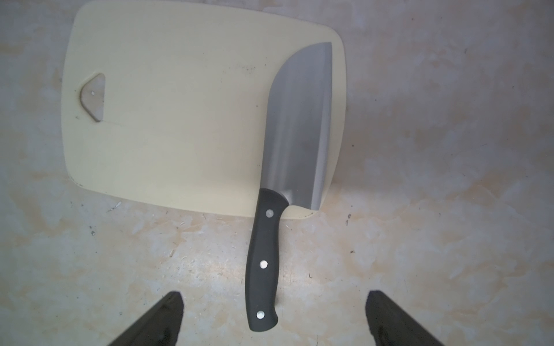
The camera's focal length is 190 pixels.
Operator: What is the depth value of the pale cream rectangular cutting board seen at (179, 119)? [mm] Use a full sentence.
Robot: The estimated depth of the pale cream rectangular cutting board seen at (179, 119) from the camera is 197 mm.
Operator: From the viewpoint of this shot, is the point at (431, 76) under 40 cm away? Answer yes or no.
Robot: Yes.
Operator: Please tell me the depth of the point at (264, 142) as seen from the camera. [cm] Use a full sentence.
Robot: In this image, the depth of the point at (264, 142) is roughly 19.8 cm.
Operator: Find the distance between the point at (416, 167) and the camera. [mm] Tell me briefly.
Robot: The point at (416, 167) sits 199 mm from the camera.
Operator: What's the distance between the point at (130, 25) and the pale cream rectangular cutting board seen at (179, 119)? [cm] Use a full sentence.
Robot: distance from the point at (130, 25) to the pale cream rectangular cutting board seen at (179, 119) is roughly 9.8 cm
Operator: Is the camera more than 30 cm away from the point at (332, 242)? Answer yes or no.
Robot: No.
